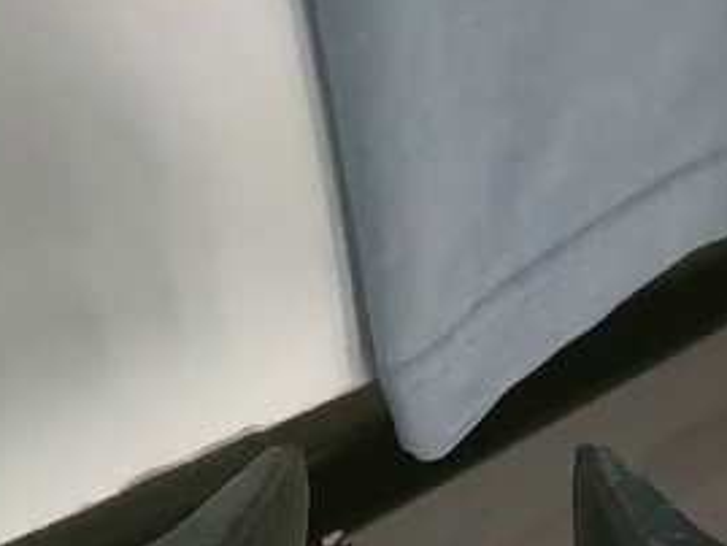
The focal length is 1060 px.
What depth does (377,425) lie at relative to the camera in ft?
0.70

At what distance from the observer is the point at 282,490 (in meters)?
0.13

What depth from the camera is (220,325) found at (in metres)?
0.18

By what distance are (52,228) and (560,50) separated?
0.10 metres

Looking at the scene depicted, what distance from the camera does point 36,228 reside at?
14.7cm

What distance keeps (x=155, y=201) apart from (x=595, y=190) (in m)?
0.10

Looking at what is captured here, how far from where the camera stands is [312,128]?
0.560ft

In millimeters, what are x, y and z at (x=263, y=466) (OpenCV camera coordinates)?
(-13, 25, 133)

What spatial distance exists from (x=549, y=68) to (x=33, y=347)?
105mm

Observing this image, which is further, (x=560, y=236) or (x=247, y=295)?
(x=560, y=236)

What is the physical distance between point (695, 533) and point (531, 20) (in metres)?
0.11

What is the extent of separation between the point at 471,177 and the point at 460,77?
0.80 inches

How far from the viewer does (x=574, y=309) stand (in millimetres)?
232

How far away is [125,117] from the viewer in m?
0.15

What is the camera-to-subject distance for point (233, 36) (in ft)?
0.51

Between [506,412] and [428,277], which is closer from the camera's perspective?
[428,277]

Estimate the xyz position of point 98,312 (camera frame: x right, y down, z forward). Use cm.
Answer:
(-3.9, 0.6, 15.9)

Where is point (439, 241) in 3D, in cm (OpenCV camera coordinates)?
(1.4, -0.6, 19.7)

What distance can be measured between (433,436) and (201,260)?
0.220ft

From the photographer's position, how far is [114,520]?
178mm
